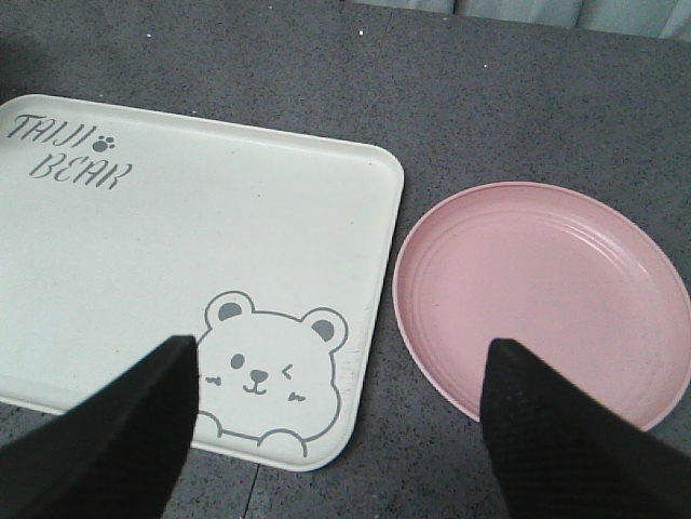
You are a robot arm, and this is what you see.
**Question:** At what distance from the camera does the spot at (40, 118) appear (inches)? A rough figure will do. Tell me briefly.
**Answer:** Roughly 20 in from the viewpoint.

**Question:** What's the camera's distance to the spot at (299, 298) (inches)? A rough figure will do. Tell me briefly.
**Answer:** It's about 15 in away.

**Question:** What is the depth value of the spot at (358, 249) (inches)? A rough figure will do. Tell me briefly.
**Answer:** It's 16 in away.

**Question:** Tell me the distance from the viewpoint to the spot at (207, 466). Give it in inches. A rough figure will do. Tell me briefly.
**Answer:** I'd estimate 13 in.

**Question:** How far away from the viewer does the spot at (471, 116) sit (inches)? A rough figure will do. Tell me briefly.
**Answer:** About 20 in from the camera.

